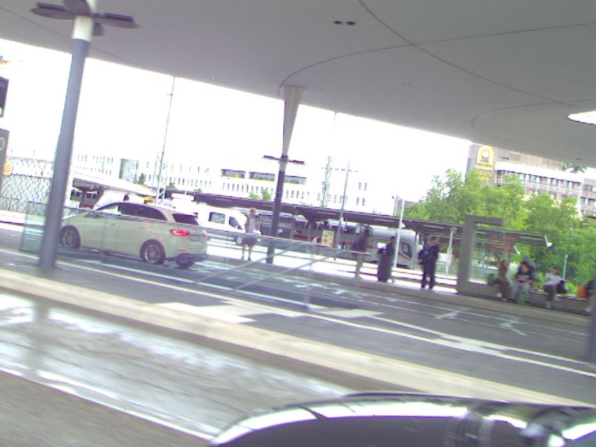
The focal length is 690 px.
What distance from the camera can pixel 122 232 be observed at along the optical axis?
1739cm

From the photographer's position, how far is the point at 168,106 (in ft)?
172

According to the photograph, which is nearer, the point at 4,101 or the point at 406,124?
the point at 4,101

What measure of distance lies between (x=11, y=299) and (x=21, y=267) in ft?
6.40

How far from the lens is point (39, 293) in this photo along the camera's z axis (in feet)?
29.7

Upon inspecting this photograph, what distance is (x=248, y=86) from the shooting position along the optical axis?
27.7 metres

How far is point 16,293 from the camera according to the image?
9.06 m

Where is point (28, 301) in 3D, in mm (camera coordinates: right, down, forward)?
(-3604, 1008, 8845)

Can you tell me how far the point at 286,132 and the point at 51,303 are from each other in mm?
18714

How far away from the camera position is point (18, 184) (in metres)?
51.2

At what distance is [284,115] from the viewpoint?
2681 cm

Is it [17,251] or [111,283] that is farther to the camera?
[17,251]

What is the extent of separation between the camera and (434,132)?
3377cm

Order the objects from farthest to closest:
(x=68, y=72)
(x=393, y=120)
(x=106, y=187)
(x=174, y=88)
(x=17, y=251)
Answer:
1. (x=106, y=187)
2. (x=174, y=88)
3. (x=393, y=120)
4. (x=17, y=251)
5. (x=68, y=72)

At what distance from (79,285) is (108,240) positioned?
825 centimetres

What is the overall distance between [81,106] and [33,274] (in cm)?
305

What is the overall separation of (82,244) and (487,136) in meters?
20.4

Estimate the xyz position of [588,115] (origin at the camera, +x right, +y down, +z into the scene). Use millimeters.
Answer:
(11565, -4253, 29574)

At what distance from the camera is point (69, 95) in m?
11.1

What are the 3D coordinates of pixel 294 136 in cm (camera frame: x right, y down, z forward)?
(-22, -329, 2693)

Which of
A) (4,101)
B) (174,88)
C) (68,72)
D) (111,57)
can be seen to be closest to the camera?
(68,72)

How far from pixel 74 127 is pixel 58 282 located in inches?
118

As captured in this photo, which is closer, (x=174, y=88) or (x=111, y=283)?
(x=111, y=283)
